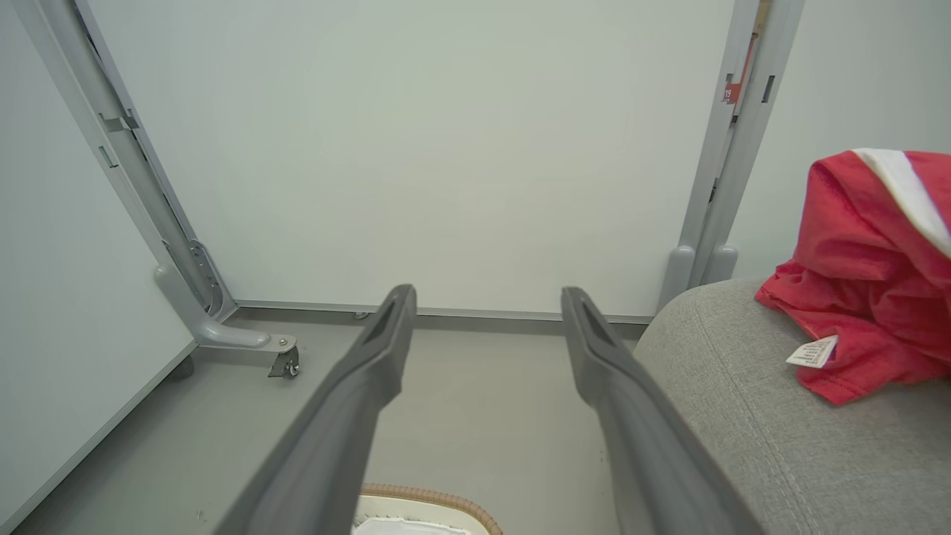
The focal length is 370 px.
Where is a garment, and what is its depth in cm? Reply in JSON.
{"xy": [859, 287], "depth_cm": 24.3}
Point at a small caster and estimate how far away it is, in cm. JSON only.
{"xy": [285, 368], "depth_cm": 72.4}
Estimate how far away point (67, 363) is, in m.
0.527
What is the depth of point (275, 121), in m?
0.620
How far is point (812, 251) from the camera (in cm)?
25.4
